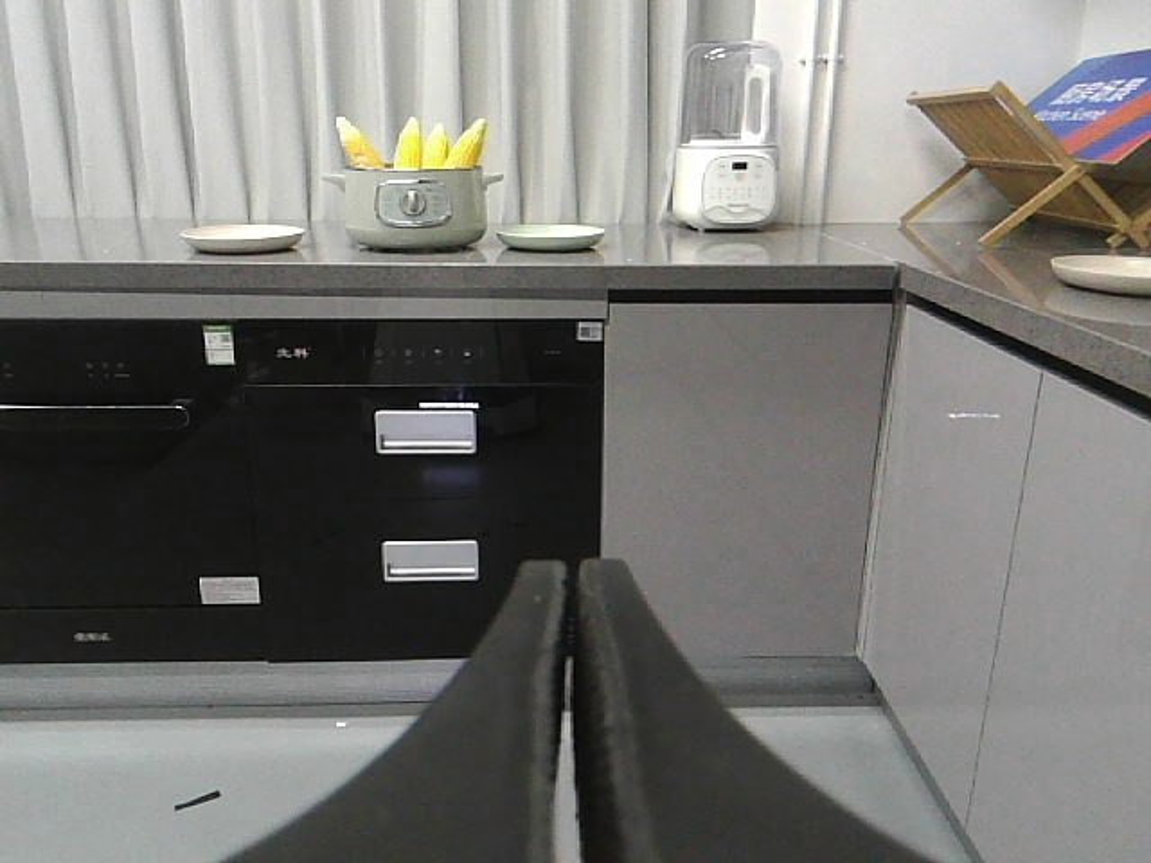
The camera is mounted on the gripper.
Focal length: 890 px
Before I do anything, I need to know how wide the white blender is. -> 0.21 m
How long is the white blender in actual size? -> 0.36 m
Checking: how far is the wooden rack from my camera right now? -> 1.59 m
